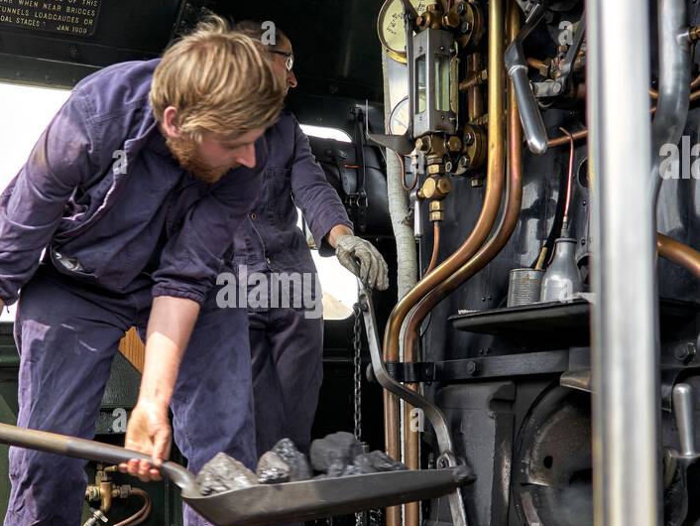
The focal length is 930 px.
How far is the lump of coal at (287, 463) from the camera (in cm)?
180.5
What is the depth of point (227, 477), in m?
1.74
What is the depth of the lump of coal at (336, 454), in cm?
187.2
